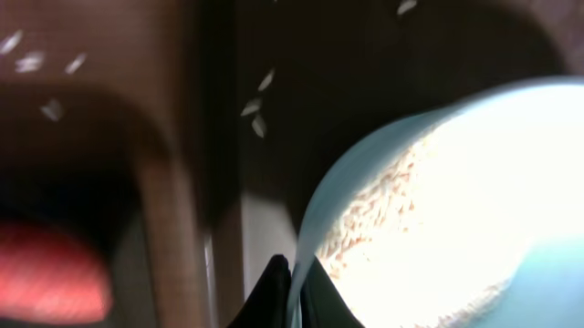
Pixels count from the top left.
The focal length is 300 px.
1. Give the depth of the point at (78,97) relative to the camera. Answer in inches.
3.9 inches.
2. Give the depth of the point at (432,131) relative to the camera. Answer in inches.
4.0 inches.
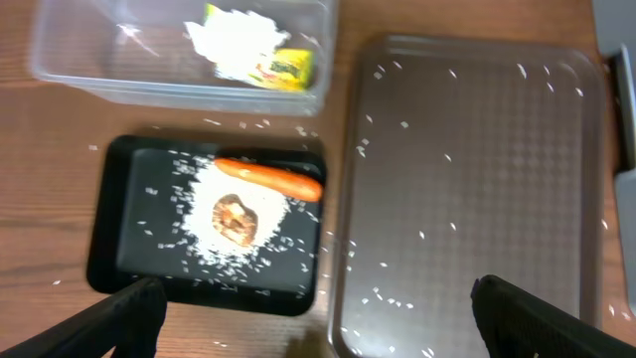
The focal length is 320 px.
3. Give the depth of the point at (161,98) relative to the camera. Answer in inches.
15.2 inches.
4. Give the depth of the point at (129,90) relative to the camera. Answer in inches.
13.8 inches.
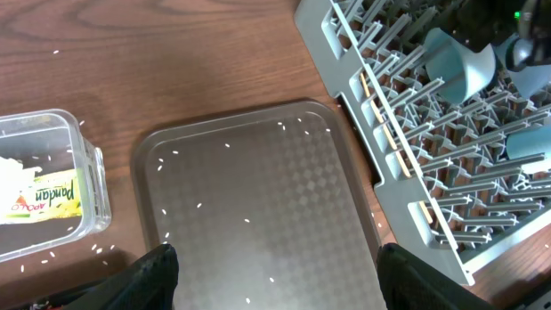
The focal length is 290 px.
5. Give the depth of the point at (544,44) relative to the camera. Answer in inches.
9.3 inches.
6. Give the depth of the point at (361,134) relative to the camera. Answer in inches.
16.6 inches.
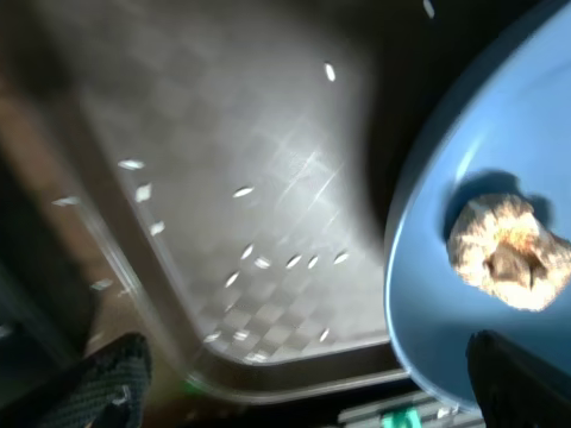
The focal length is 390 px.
7. Give the depth of the point at (431,117) relative to the camera. Answer in inches.
5.4 inches.
8. Give the depth of the point at (187,67) relative to the camera. Answer in inches.
5.2 inches.
